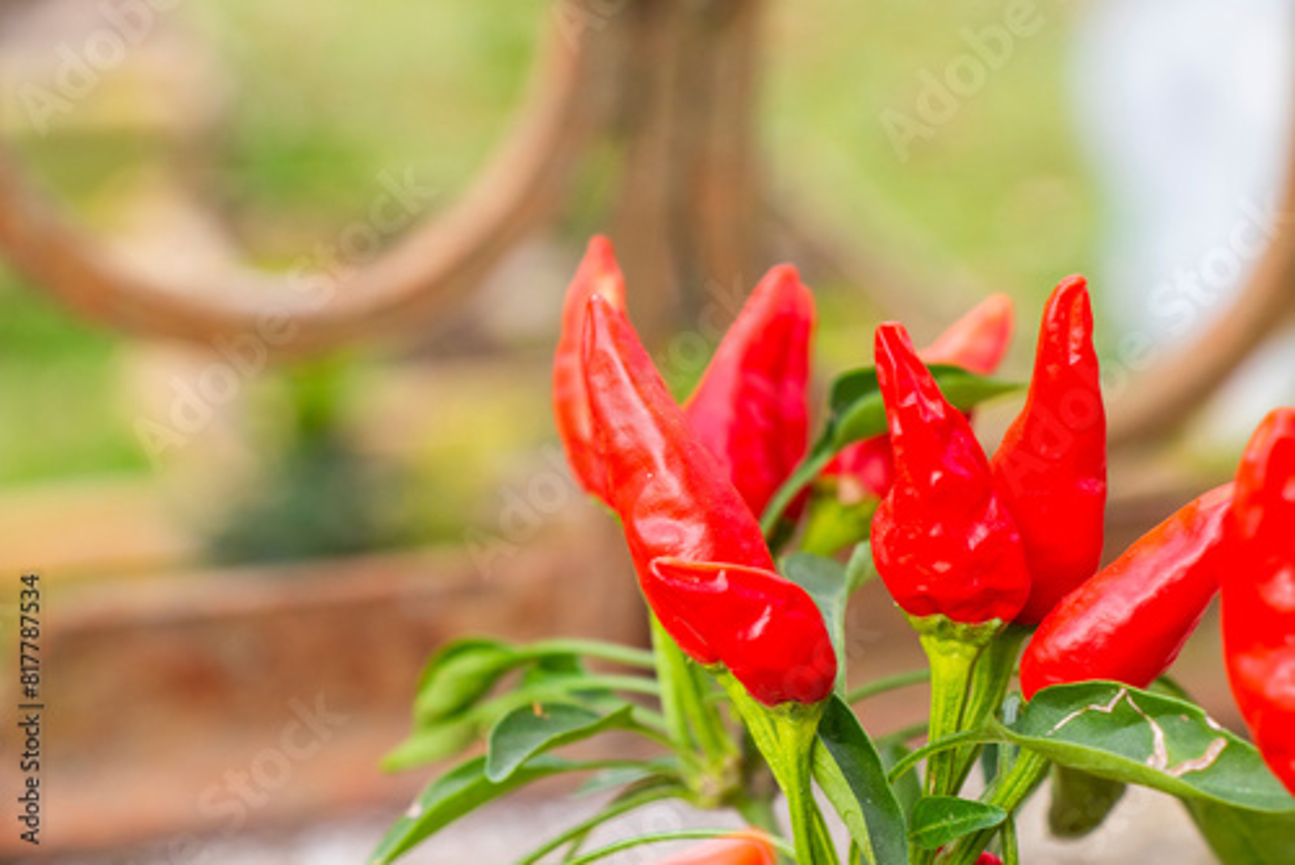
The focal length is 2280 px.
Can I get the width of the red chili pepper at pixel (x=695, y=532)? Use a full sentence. The real-world width of the red chili pepper at pixel (x=695, y=532) is close to 1.3 cm.
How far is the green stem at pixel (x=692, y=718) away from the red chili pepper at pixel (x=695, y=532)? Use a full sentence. As the crow flies, the green stem at pixel (x=692, y=718) to the red chili pepper at pixel (x=695, y=532) is 3.7 cm.
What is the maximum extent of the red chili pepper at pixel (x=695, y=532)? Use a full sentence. Measured end to end, the red chili pepper at pixel (x=695, y=532) is approximately 4.8 cm.
